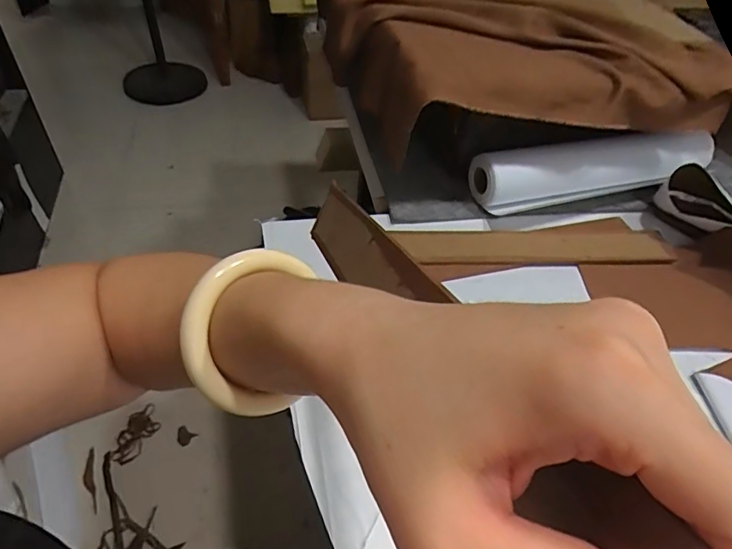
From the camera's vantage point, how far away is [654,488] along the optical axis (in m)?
0.111

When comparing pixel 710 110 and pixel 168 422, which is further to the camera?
pixel 168 422

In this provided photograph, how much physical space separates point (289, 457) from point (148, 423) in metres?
0.334

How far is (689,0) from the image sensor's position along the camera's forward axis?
0.872m

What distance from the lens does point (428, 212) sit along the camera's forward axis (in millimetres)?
649

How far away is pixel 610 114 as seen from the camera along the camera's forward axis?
58.3 centimetres

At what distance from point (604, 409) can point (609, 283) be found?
575mm

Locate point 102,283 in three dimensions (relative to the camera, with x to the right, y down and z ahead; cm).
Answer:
(-15.0, 0.5, 29.0)

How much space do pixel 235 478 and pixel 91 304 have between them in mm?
996

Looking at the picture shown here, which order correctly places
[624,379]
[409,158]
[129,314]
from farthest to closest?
[409,158] > [129,314] > [624,379]

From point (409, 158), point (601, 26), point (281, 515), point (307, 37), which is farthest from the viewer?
point (307, 37)

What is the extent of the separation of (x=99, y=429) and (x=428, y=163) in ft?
3.281

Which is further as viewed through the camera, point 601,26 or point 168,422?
point 168,422

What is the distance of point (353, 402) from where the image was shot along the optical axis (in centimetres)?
15.0

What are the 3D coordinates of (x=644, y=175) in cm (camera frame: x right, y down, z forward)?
(38.9, -13.9, 70.9)

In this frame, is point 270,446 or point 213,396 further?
point 270,446

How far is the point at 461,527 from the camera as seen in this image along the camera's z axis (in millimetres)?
121

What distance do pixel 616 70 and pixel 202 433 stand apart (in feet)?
3.542

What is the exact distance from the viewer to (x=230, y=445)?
1179mm

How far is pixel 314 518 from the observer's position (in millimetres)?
1131

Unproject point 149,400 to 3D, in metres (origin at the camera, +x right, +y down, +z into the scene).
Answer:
(-0.500, 0.291, 1.171)

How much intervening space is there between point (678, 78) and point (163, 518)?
121.7cm

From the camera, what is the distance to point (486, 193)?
2.121 ft
